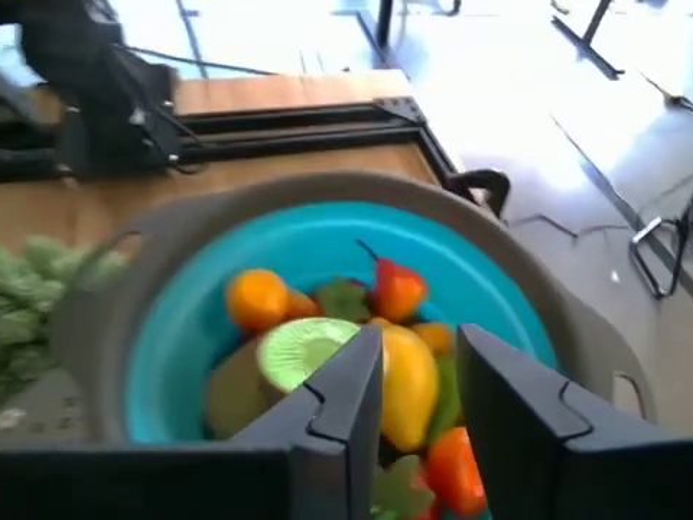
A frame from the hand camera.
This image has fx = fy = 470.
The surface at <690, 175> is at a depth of 204.3 centimetres.
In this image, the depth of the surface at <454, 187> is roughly 55.3 centimetres.
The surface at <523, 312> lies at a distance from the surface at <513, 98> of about 239.1 centimetres.
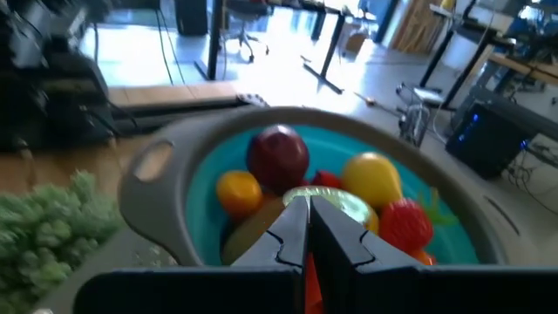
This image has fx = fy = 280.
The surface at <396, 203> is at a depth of 17.8 centimetres.
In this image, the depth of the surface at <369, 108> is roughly 293.3 centimetres.
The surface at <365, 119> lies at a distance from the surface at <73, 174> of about 259.9 centimetres.
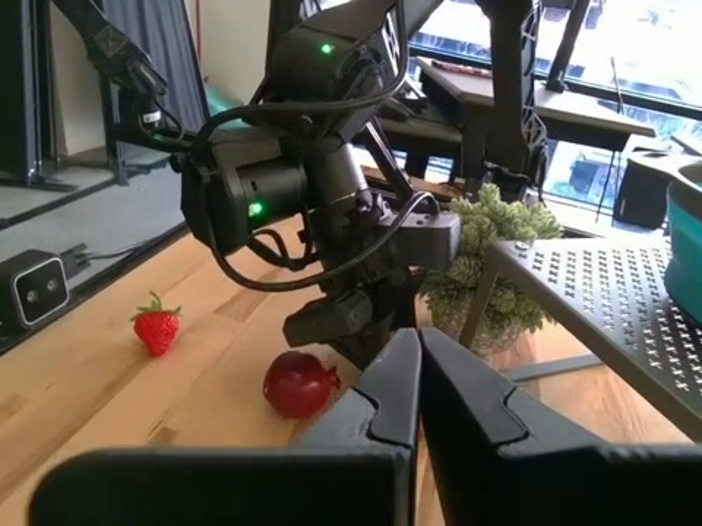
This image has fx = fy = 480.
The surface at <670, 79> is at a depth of 302.3 centimetres.
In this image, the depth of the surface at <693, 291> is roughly 25.6 centimetres.
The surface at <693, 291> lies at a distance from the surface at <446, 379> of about 25.3 centimetres.
